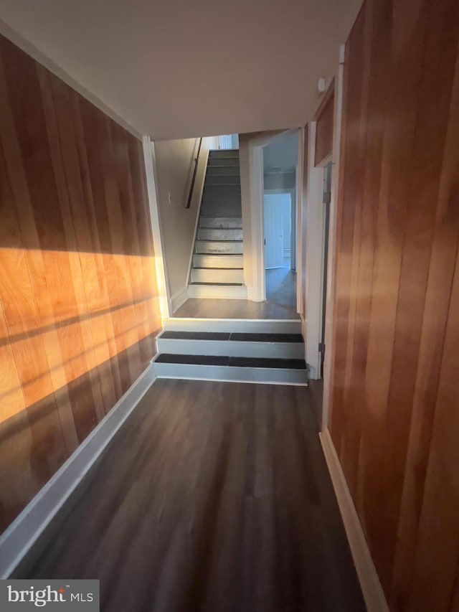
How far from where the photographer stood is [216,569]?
4.01ft

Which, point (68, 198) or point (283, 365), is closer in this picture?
point (68, 198)

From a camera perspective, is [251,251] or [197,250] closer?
[251,251]

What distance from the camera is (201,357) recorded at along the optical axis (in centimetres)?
286

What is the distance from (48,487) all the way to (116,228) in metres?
1.70

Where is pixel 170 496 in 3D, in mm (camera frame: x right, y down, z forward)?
(-330, 1063, 1572)

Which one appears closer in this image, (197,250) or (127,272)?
(127,272)

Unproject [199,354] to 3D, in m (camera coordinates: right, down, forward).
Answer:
(-0.31, 0.50, 2.91)

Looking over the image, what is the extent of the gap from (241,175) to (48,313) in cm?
283

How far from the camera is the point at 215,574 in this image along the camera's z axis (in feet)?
3.96

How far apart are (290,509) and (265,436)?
1.77 ft

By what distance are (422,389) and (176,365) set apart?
231 cm

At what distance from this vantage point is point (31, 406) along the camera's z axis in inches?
54.7

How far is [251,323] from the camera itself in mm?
3016

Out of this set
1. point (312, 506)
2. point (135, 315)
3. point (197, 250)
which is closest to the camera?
point (312, 506)

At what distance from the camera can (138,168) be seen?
2.62m

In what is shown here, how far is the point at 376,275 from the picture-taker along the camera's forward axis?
1.01 m

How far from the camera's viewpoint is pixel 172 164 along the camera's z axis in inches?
136

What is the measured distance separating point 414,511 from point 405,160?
38.4 inches

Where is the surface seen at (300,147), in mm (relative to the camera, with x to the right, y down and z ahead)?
(706, -1568, 2791)

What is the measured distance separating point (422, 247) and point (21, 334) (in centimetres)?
162

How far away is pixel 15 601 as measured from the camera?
1.12 metres

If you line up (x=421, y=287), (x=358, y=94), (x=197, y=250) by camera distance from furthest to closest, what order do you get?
(x=197, y=250) > (x=358, y=94) > (x=421, y=287)
